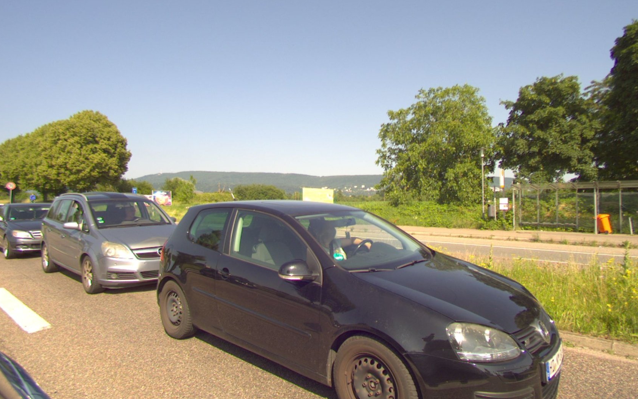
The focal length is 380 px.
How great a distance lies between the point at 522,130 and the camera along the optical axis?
25688 mm

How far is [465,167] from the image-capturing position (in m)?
25.4

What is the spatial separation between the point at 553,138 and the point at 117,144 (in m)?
64.1

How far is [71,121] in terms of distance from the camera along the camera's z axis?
208 ft

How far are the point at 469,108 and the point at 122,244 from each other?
26.6 m

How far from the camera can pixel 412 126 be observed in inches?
1248

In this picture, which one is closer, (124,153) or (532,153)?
(532,153)

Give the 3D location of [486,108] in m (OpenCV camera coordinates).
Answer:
(12.74, -6.68, 28.51)

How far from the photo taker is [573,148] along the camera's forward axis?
24072 millimetres

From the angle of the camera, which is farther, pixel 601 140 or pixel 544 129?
pixel 601 140

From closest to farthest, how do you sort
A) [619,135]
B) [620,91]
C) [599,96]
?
[620,91]
[619,135]
[599,96]

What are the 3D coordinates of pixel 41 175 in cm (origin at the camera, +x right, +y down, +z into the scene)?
(-4381, -371, 6011)

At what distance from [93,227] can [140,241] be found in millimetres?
978

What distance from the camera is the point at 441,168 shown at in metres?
28.5

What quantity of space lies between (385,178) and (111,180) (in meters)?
52.4

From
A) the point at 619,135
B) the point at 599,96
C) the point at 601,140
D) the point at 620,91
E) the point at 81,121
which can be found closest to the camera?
the point at 620,91

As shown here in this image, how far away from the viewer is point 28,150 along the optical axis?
7288 centimetres

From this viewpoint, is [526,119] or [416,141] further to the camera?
[416,141]

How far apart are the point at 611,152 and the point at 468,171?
35.0 ft

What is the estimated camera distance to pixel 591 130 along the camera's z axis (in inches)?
953

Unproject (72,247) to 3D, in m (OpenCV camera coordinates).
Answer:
(-4.20, 0.79, 6.52)

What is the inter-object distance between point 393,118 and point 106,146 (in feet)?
169

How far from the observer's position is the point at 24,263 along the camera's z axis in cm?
921
